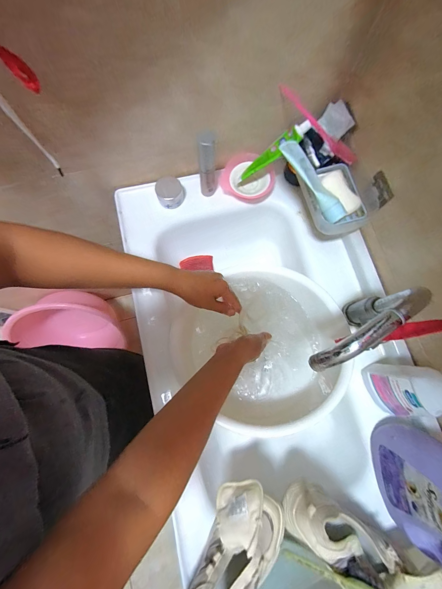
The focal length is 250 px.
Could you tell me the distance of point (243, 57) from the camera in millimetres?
396

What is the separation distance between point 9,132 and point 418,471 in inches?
31.88

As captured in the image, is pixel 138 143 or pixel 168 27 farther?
pixel 138 143

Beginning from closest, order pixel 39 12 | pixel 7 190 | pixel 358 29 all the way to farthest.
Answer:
pixel 39 12
pixel 358 29
pixel 7 190

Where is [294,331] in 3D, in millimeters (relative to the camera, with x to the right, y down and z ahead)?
(165, 84, 574)

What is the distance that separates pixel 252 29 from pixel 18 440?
574mm

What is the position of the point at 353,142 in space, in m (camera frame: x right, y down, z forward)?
(0.256, -0.294, 0.495)

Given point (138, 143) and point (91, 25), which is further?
point (138, 143)

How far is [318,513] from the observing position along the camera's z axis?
37.5 cm

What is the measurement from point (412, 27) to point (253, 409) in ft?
2.19

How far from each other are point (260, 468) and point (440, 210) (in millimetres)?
582

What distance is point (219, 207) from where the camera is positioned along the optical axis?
597mm

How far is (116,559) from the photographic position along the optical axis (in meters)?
0.21

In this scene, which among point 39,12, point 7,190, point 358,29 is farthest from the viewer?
point 7,190

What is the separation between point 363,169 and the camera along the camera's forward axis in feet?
1.59

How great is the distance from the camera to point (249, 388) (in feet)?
1.84

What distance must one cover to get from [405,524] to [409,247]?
0.46 m

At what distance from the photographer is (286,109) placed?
493 mm

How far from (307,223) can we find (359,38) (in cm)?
30.6

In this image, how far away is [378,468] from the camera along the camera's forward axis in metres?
0.45

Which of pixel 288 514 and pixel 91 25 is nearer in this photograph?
pixel 91 25

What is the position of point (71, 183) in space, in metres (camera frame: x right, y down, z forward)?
(-0.315, -0.234, 0.537)

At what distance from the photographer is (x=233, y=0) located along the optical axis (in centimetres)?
32.5
